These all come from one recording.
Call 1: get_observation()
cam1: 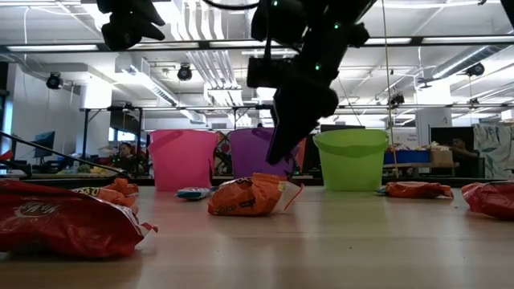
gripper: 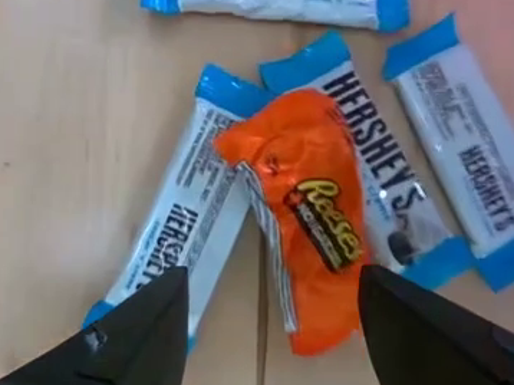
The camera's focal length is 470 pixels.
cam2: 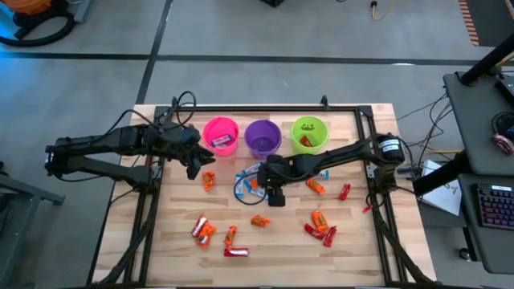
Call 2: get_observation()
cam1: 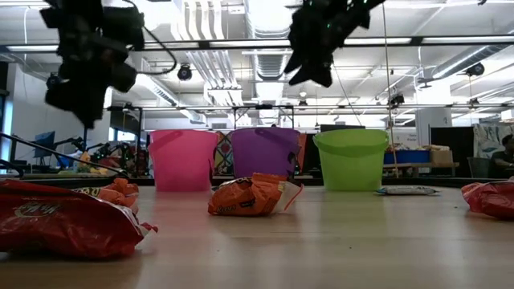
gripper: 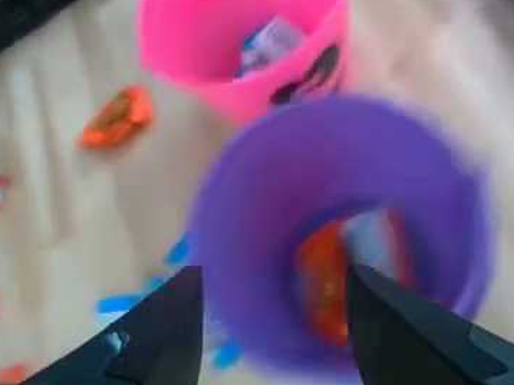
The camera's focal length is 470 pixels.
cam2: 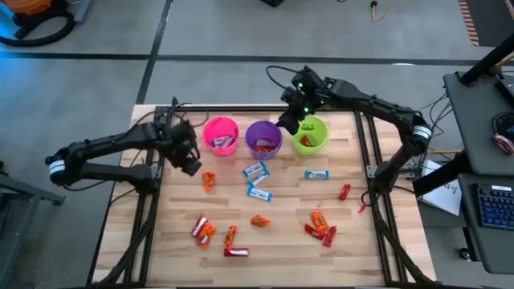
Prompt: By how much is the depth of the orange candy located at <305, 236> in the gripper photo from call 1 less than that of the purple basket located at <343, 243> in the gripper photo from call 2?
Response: 17.2cm

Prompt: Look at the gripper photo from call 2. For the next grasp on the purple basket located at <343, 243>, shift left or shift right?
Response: Right

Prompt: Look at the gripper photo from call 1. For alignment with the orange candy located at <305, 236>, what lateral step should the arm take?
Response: Right: 0.9cm

